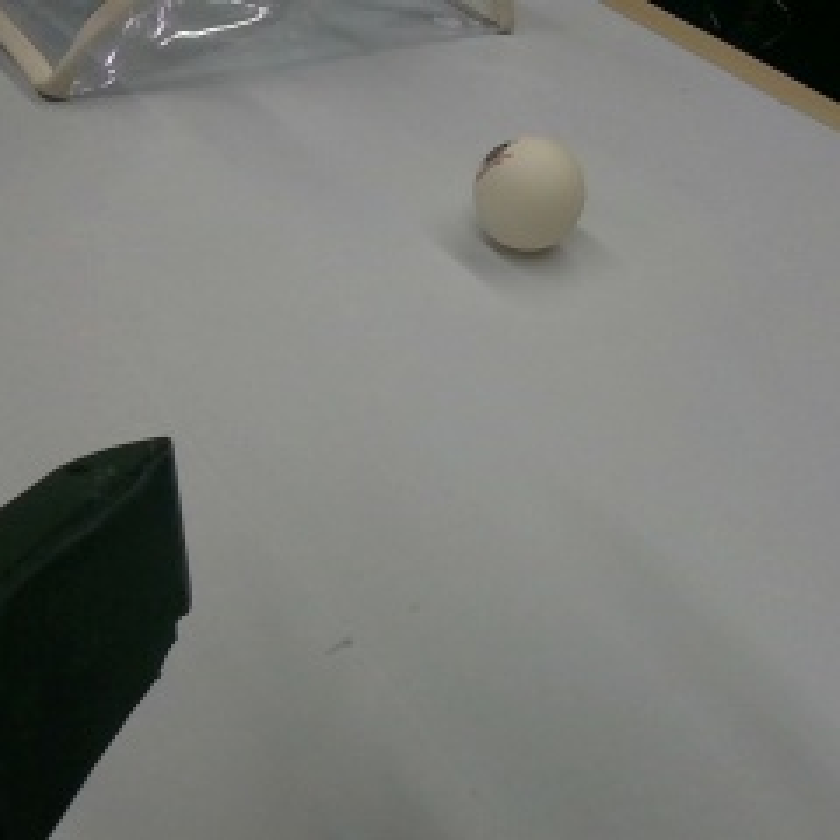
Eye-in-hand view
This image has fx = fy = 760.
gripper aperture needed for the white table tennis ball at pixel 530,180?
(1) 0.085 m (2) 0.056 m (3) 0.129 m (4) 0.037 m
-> (4)
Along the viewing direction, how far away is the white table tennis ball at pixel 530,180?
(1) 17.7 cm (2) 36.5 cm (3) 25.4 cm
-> (3)
